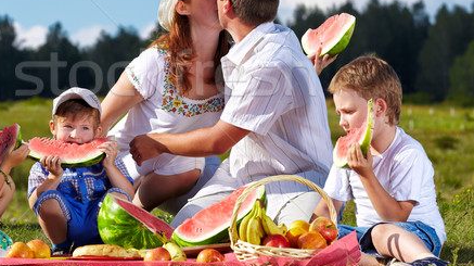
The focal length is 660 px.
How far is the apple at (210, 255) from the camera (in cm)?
404.3
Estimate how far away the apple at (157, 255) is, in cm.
410.5
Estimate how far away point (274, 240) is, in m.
3.902
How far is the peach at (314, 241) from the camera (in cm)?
386.3
